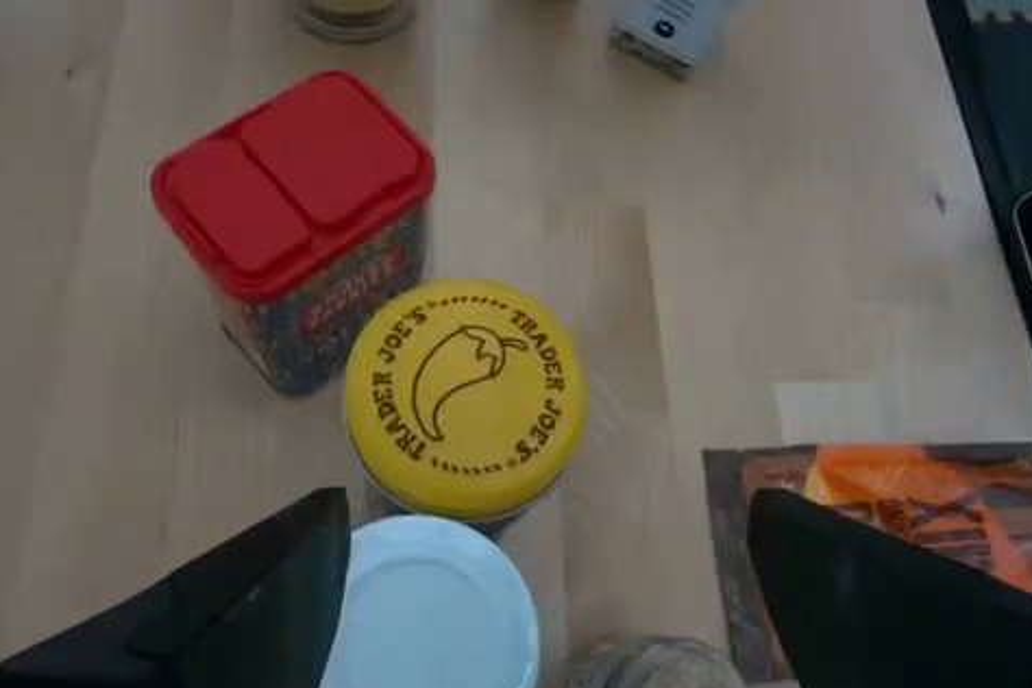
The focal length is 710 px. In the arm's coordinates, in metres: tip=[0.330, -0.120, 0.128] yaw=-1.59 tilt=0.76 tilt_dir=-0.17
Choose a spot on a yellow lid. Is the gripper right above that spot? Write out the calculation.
Yellow lid: pixel (464, 401)
Going straight down, the gripper lands at: (528, 549)
Gap right in the picture ≈ -0.013 m
Gap up in the picture ≈ 0.028 m
Picture right, in the arm's axes = (cos(yaw), sin(yaw)) = (cos(-1.59), sin(-1.59)) = (-0.019, -1.000)
Picture up, in the arm's axes = (-sin(yaw), cos(yaw)) = (1.000, -0.019)
Move = gap right × picture right + gap up × picture up = -0.013 × (-0.019, -1.000) + 0.028 × (1.000, -0.019) = (0.028, 0.012) m
Target = tip + move = (0.330, -0.120) + (0.028, 0.012) = (0.358, -0.108) m
Distance to move = √(0.028² + 0.012²) = 0.030 m
Lined up (within 0.02 m)? 0.030 ≥ 0.02, so no
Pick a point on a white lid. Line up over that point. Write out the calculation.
White lid: pixel (430, 649)
Going straight down, the gripper lands at: (528, 549)
Gap right in the picture ≈ -0.017 m
Gap up in the picture ≈ -0.017 m
Picture right, in the arm's axes = (cos(yaw), sin(yaw)) = (cos(-1.59), sin(-1.59)) = (-0.019, -1.000)
Picture up, in the arm's axes = (-sin(yaw), cos(yaw)) = (1.000, -0.019)
Move = gap right × picture right + gap up × picture up = -0.017 × (-0.019, -1.000) + (-0.017) × (1.000, -0.019) = (-0.017, 0.017) m
Target = tip + move = (0.330, -0.120) + (-0.017, 0.017) = (0.313, -0.103) m
Distance to move = √((-0.017)² + 0.017²) = 0.024 m
Lined up before moving (within 0.02 m)? 0.024 ≥ 0.02, so no
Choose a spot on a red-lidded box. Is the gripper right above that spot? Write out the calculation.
Red-lidded box: pixel (295, 218)
Going straight down, the gripper lands at: (528, 549)
Gap right in the picture ≈ -0.053 m
Gap up in the picture ≈ 0.084 m
Picture right, in the arm's axes = (cos(yaw), sin(yaw)) = (cos(-1.59), sin(-1.59)) = (-0.019, -1.000)
Picture up, in the arm's axes = (-sin(yaw), cos(yaw)) = (1.000, -0.019)
Move = gap right × picture right + gap up × picture up = -0.053 × (-0.019, -1.000) + 0.084 × (1.000, -0.019) = (0.085, 0.051) m
Target = tip + move = (0.330, -0.120) + (0.085, 0.051) = (0.415, -0.069) m
Distance to move = √(0.085² + 0.051²) = 0.099 m
Lined up (within 0.02 m)? 0.099 ≥ 0.02, so no
